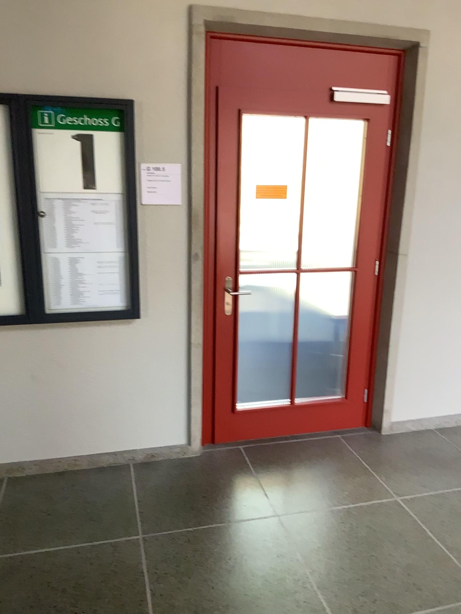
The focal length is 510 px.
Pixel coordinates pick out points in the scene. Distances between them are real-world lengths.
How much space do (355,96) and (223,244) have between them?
1.15 meters

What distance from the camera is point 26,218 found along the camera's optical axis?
257 centimetres

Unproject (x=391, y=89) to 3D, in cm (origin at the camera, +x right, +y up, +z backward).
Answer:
(95, 124, -301)

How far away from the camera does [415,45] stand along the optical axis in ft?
9.51

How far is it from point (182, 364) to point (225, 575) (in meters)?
1.17

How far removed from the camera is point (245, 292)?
303cm

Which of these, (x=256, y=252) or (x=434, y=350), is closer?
(x=256, y=252)

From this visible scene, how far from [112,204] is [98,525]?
1.60 m

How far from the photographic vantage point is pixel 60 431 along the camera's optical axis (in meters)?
2.90

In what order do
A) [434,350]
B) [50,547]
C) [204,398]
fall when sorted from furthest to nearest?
1. [434,350]
2. [204,398]
3. [50,547]

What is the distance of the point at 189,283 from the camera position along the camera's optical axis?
2857 mm

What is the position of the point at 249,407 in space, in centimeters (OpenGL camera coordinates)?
(13, -68, -321)

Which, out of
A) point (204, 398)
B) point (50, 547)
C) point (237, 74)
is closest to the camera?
point (50, 547)

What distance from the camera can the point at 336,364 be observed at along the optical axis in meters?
3.37

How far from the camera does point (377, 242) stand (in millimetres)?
3203

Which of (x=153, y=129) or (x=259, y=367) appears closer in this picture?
(x=153, y=129)

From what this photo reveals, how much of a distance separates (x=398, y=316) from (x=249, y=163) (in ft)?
4.55

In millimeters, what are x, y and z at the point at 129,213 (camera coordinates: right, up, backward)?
(-527, 458, -2701)

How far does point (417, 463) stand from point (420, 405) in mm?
536

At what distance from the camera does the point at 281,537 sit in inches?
94.3

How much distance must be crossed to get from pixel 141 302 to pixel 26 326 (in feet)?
2.02

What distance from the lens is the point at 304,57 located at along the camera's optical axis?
9.30 feet

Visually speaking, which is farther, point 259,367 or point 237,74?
point 259,367
